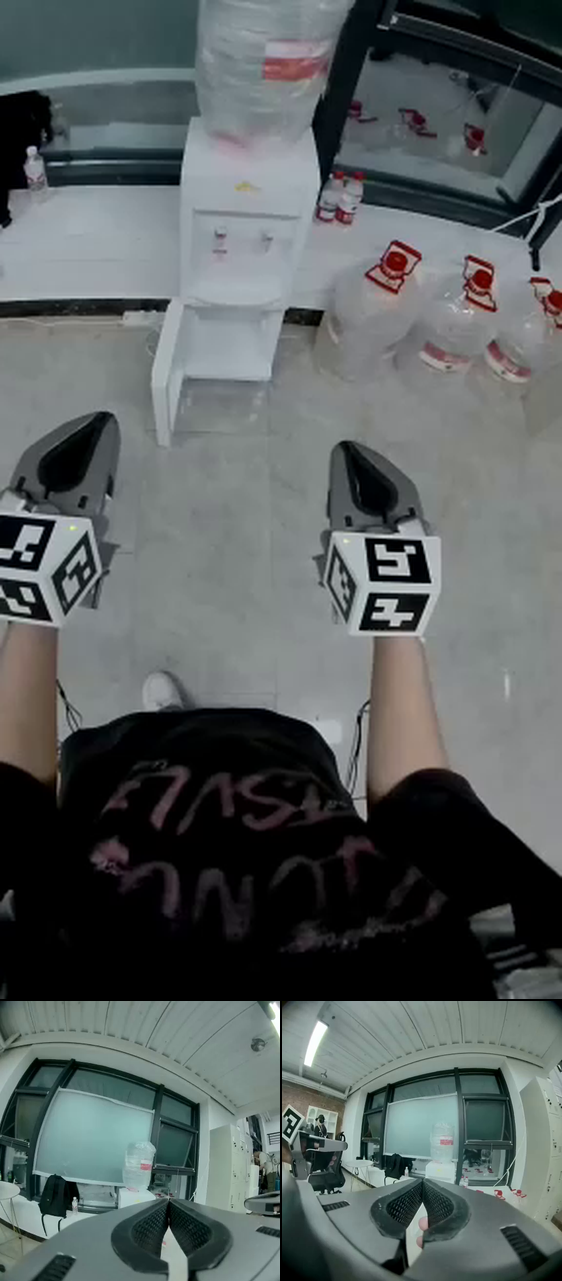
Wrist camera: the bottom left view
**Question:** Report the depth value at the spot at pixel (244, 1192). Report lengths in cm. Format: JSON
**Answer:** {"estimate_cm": 92.1}

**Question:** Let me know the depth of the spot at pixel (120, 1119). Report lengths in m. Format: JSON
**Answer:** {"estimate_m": 1.520}

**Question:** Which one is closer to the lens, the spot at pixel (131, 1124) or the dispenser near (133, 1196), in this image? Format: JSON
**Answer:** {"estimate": "dispenser near (133, 1196)"}

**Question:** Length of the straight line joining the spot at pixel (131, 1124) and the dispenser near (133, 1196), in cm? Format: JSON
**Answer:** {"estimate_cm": 106.0}

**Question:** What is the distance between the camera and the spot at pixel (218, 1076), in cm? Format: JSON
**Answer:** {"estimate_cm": 136.6}

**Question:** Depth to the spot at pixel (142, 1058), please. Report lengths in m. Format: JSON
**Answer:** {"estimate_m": 1.384}

